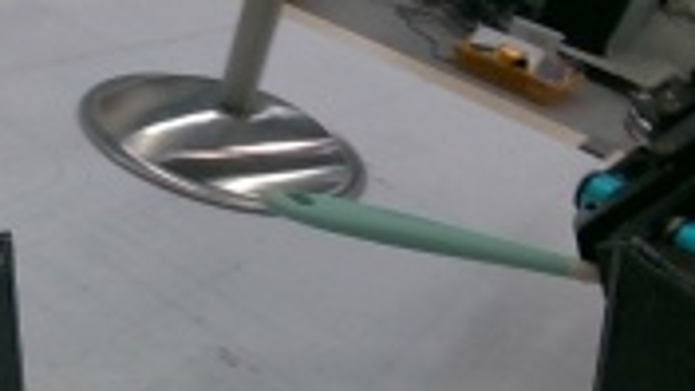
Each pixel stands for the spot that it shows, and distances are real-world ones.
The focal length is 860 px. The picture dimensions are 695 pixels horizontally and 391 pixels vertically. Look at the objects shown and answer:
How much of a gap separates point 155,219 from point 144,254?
0.093 ft

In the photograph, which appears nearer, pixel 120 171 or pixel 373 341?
pixel 373 341

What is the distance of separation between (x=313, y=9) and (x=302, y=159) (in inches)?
111.64

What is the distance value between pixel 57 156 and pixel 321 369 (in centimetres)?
15.8

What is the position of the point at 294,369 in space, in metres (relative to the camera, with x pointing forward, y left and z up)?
(0.288, 0.019, -0.059)

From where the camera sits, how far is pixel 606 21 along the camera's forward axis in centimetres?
345.5

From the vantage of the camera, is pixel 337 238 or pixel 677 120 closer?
pixel 677 120

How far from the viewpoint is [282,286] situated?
1.088ft

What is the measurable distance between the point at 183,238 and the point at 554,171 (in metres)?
0.279

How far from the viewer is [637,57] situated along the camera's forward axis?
3.590 meters

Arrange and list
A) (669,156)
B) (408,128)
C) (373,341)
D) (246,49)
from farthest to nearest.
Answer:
(408,128) > (246,49) > (373,341) > (669,156)

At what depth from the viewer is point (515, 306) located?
37.8 cm

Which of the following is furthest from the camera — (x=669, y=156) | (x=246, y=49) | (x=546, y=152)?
(x=546, y=152)

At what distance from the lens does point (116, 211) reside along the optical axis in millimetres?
341

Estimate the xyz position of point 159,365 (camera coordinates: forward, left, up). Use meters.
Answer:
(0.267, 0.060, -0.054)

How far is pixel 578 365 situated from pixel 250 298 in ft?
0.442

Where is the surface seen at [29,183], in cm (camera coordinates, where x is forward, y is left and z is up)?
(33.7, 13.0, 0.5)

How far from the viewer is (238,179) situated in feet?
1.275

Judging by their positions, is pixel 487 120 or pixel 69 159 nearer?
pixel 69 159

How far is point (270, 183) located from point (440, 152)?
0.494 feet

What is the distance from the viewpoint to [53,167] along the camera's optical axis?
354 millimetres

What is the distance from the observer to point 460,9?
3.737 metres

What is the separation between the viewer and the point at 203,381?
26.7cm
